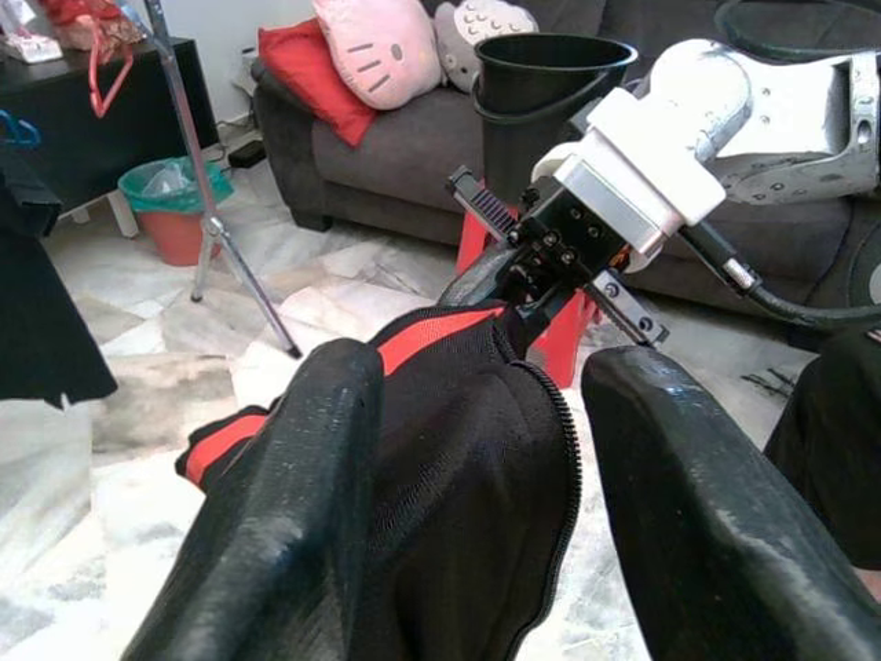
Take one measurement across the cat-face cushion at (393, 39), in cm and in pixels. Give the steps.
True span ≈ 26.1 cm
Edges: (335, 61), (432, 26)
Span in pixels = √((432 - 335)² + (61 - 26)²) = 103 px
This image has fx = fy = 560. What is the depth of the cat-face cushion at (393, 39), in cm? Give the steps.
Depth = focal length × true span / span in pixels = 560 × 26.1 / 103 = 141.9 cm
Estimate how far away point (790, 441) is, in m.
0.795
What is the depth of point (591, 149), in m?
0.177
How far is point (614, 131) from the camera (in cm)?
17.4
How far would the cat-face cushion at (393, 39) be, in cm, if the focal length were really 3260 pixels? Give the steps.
Depth = focal length × true span / span in pixels = 3260 × 26.1 / 103 = 826.1 cm
